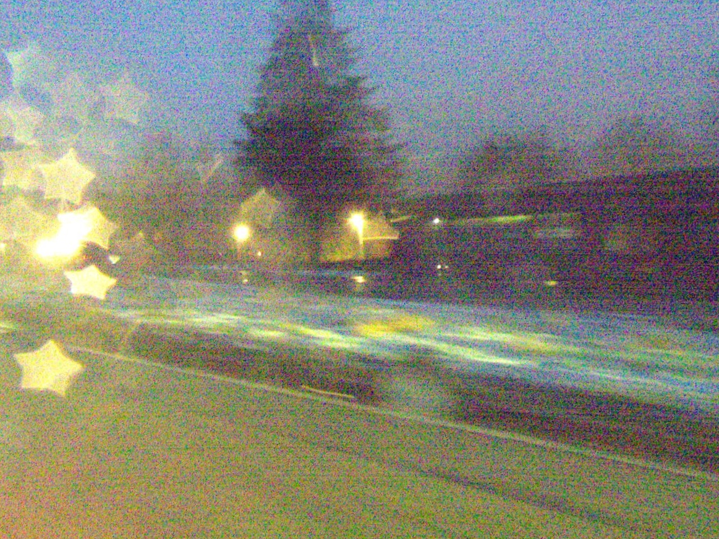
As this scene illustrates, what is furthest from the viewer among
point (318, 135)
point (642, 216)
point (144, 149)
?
point (144, 149)

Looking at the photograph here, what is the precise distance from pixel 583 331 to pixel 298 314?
565 centimetres

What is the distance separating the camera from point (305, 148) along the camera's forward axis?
39.1 m

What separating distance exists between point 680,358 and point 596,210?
19.4 metres

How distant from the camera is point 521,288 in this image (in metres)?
23.5

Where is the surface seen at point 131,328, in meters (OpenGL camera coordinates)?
(-3.85, -0.97, -10.22)

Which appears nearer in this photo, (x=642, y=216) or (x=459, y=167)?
(x=642, y=216)

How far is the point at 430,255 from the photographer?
3973cm

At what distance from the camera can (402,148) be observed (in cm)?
4467

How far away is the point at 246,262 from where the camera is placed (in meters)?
53.0

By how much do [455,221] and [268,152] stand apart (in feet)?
44.2

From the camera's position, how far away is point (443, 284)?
89.1 feet

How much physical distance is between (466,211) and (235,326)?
2322 centimetres

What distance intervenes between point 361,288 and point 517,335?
50.9 feet

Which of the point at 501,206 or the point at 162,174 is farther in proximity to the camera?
the point at 162,174

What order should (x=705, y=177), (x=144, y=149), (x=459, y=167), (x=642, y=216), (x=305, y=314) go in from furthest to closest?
(x=459, y=167), (x=144, y=149), (x=642, y=216), (x=705, y=177), (x=305, y=314)

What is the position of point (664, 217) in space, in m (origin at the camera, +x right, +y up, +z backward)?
(12.82, 2.14, -26.98)

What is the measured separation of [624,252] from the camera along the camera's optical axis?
86.8ft

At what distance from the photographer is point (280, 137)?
4178 centimetres

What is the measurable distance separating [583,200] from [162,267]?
36.2m

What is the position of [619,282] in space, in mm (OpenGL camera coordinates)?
(9993, -441, -24728)

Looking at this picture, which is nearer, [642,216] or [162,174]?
[642,216]

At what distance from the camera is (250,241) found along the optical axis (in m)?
52.8
